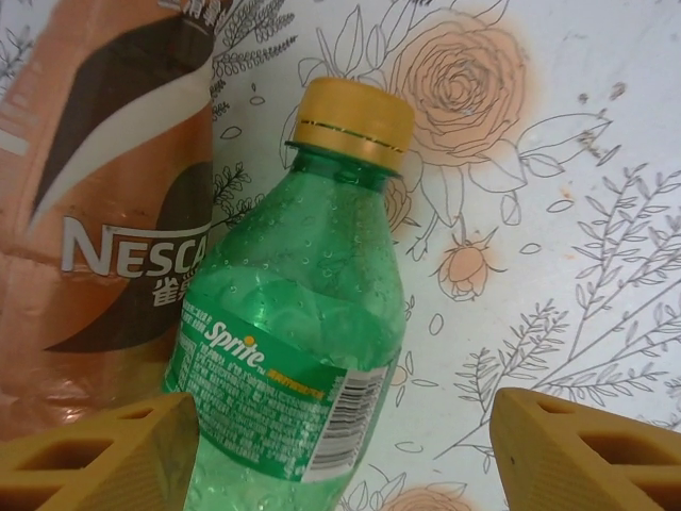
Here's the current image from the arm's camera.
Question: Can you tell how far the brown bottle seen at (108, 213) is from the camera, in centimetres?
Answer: About 9.2 cm from the camera.

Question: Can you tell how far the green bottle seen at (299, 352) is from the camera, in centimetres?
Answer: About 9.3 cm from the camera.

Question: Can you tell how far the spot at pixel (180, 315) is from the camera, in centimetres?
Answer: About 11.3 cm from the camera.

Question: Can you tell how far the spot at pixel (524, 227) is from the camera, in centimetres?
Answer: About 13.1 cm from the camera.

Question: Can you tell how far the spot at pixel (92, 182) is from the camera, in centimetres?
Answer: About 8.9 cm from the camera.

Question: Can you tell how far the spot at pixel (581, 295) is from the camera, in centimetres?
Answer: About 13.6 cm from the camera.

